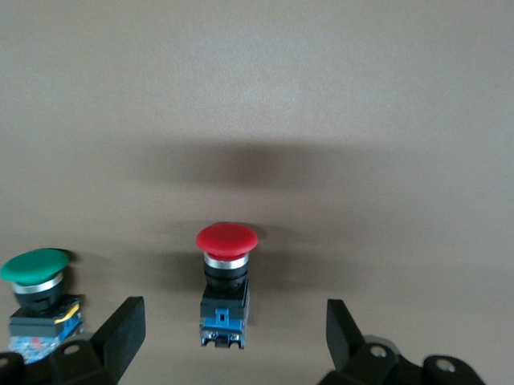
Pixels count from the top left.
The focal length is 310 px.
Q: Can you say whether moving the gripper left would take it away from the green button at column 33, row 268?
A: No.
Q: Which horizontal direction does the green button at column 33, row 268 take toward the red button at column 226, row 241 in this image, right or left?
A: Right.
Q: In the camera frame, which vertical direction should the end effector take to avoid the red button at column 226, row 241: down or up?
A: Down.
